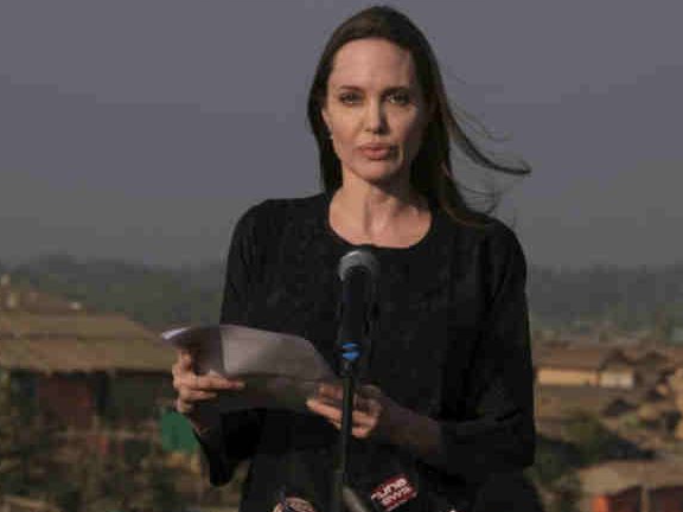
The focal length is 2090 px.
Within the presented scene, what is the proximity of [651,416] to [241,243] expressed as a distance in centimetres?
6768

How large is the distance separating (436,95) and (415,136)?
0.09m

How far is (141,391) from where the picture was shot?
57.0 metres

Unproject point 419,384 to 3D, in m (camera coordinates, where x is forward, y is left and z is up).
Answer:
(3.51, -0.13, -0.22)

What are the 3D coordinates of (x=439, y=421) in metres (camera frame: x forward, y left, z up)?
(3.49, -0.16, -0.28)

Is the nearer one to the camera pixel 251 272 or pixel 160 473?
pixel 251 272

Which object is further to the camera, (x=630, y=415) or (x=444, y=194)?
(x=630, y=415)

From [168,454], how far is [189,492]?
3164 millimetres

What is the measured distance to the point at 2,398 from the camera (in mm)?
42979

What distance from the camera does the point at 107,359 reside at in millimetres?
58086

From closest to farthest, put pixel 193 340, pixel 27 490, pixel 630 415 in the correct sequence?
pixel 193 340 → pixel 27 490 → pixel 630 415

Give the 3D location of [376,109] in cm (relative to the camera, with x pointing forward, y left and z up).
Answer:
(356, -6, 25)

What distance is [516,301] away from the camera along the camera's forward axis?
142 inches

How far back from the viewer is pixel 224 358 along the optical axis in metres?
3.29

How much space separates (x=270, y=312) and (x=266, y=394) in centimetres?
25

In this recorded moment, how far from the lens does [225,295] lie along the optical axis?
3.65 metres

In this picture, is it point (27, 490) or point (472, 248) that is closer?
point (472, 248)

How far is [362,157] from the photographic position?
3.61 metres

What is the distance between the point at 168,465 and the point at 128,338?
17398mm

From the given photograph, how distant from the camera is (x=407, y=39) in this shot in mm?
3584

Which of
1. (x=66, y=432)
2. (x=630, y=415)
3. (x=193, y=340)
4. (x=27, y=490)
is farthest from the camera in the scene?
(x=630, y=415)

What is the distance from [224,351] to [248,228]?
44 centimetres

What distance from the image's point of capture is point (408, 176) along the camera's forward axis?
12.1ft
